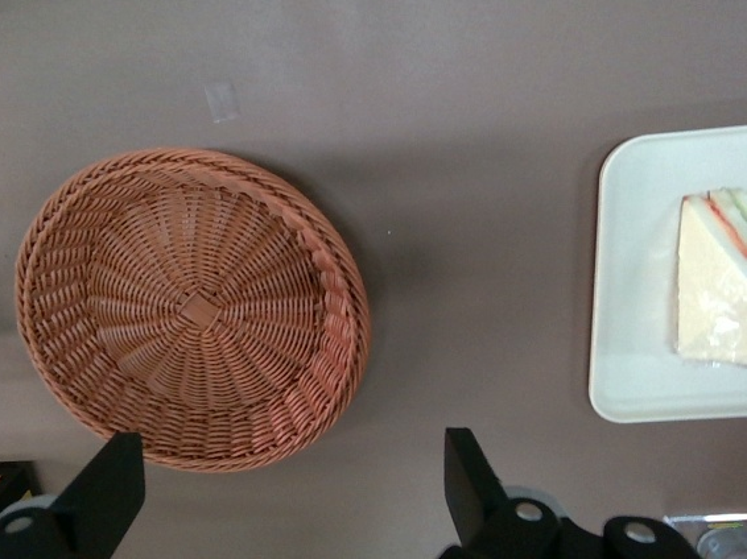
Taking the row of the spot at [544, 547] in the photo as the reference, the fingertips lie above it.
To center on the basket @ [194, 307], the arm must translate left.
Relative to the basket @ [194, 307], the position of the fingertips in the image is lower.
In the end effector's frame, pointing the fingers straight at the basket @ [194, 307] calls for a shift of 0.109 m left and 0.052 m down.
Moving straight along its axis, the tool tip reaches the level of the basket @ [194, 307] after 0.304 m.
